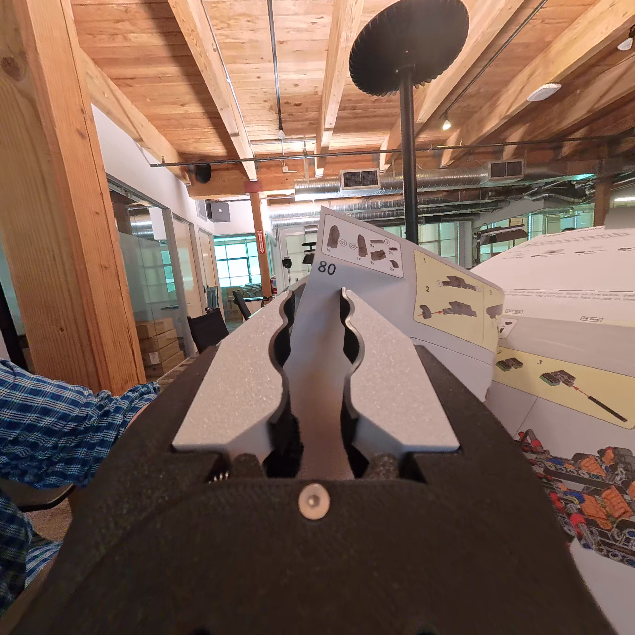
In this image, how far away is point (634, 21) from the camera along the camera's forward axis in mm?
2336

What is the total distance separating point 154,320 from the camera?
3767mm

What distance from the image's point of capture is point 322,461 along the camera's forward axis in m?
0.145

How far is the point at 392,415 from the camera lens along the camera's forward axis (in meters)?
0.070

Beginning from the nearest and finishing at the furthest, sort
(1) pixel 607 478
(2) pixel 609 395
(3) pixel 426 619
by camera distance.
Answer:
1. (3) pixel 426 619
2. (1) pixel 607 478
3. (2) pixel 609 395

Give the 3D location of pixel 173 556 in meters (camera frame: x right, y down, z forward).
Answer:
(-0.023, 0.038, 0.043)

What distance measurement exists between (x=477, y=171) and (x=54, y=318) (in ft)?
19.934

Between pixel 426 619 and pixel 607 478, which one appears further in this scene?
pixel 607 478

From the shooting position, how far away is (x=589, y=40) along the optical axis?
2.610m

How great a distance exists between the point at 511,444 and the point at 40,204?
3.160 feet

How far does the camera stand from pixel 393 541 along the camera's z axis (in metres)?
0.045

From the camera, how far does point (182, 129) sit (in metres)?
3.950

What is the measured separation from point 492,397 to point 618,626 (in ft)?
0.412

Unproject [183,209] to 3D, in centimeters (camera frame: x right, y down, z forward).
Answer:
(-243.2, -195.4, 482.0)

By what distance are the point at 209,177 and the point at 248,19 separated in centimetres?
292.1

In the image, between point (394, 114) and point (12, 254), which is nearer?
point (12, 254)

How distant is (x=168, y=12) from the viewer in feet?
7.403
